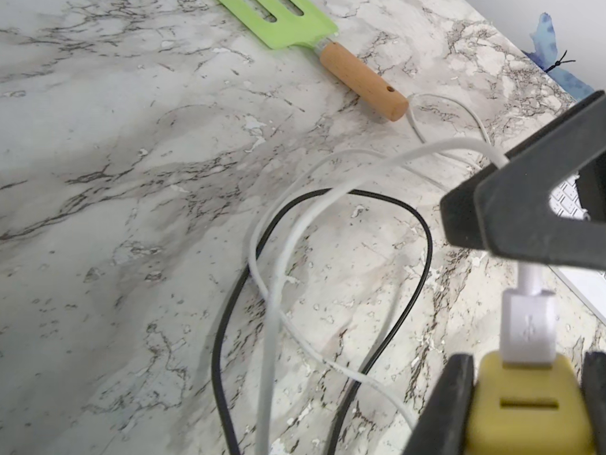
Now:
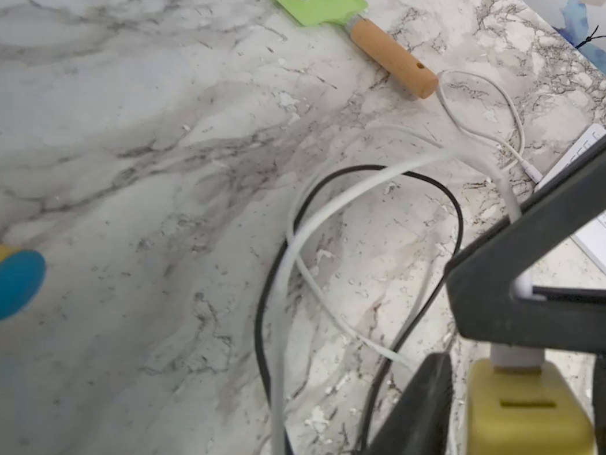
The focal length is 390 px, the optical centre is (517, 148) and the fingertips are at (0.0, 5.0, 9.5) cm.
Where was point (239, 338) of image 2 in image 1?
[195, 370]
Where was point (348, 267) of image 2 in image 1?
[313, 293]
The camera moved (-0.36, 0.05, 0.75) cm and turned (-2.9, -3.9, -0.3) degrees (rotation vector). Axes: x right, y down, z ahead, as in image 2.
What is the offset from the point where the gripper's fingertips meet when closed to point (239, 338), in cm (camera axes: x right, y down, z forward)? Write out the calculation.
In image 1: (195, 370)
Lens distortion: small
Without the rotation = (195, 370) rotated by (2.9, 3.9, 0.3) degrees = (244, 333)
Parallax in x = 244 - 239 = 5 px, too small to triangulate
Estimated depth: about 19.1 cm
Right of the camera: about -13.7 cm
Down from the camera: about 8.7 cm
From the fingertips = (right, down, depth) - fingertips = (-13.7, 8.7, 19.1) - (0.0, 5.0, 9.5) = (-13.7, 3.7, 9.6) cm
If I closed now, would that point be between the fingertips? no
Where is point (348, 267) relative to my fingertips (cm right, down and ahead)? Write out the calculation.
In image 1: (313, 293)
Lens distortion: small
Without the rotation = (313, 293) rotated by (2.9, 3.9, 0.3) degrees = (348, 266)
Parallax in y = 266 - 267 = -1 px, too small to triangulate
Estimated depth: about 23.4 cm
Right of the camera: about -10.2 cm
Down from the camera: about 6.7 cm
From the fingertips = (right, down, depth) - fingertips = (-10.2, 6.7, 23.4) - (0.0, 5.0, 9.5) = (-10.2, 1.7, 13.9) cm
If I closed now, would that point be between the fingertips? no
